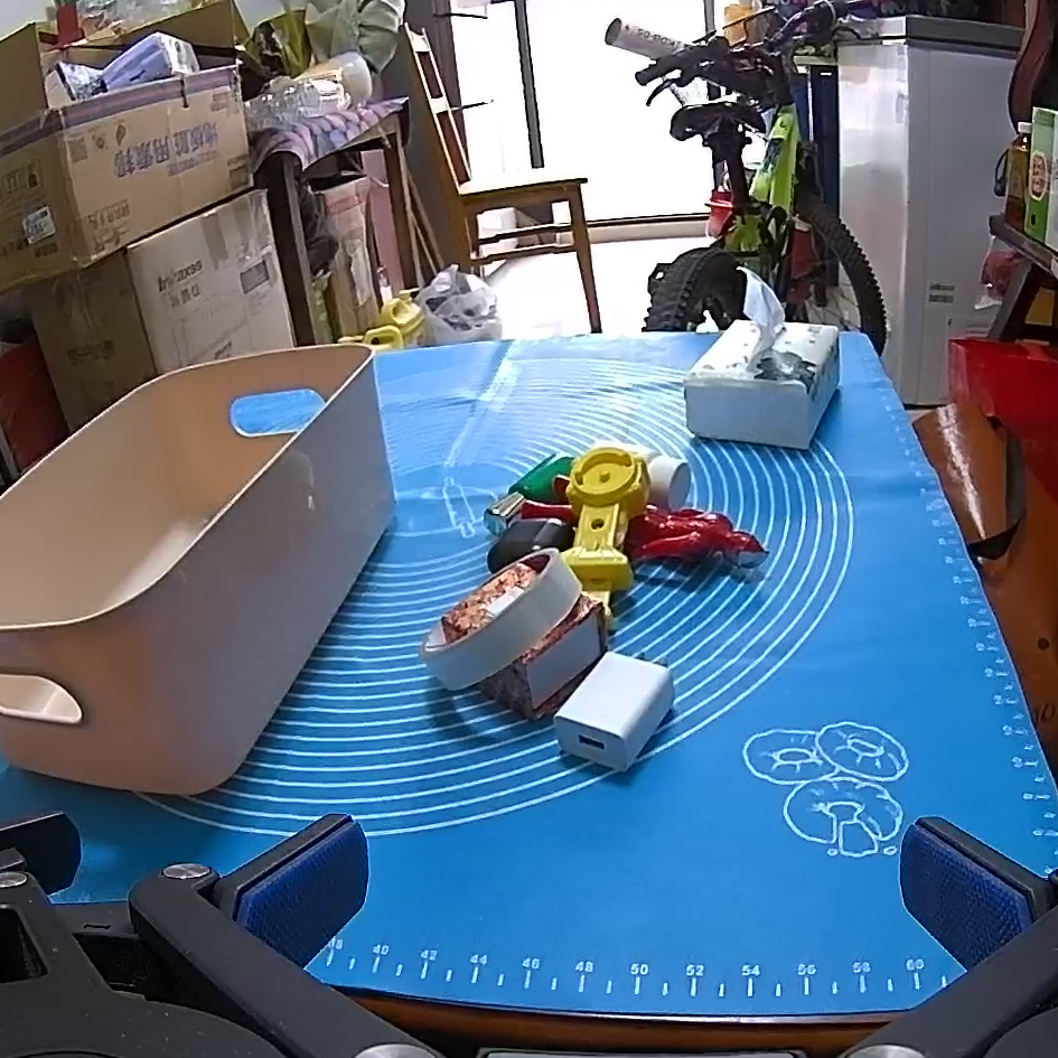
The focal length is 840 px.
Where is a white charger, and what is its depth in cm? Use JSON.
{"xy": [623, 702], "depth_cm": 35.9}
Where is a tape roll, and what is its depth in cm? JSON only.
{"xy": [511, 610], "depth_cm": 35.8}
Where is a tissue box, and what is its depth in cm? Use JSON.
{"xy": [771, 399], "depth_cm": 56.3}
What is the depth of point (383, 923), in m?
0.30
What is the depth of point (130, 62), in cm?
86.1
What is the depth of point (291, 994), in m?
0.07
